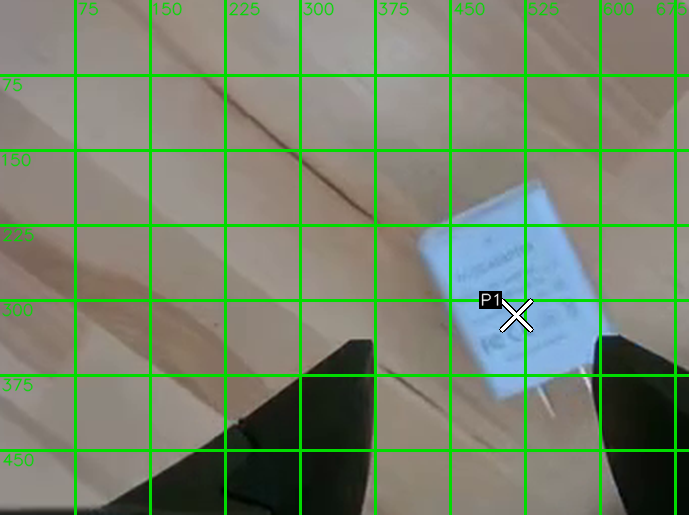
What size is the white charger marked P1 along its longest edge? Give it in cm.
5.1
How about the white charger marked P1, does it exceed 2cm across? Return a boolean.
true
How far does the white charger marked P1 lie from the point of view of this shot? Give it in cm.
17.0
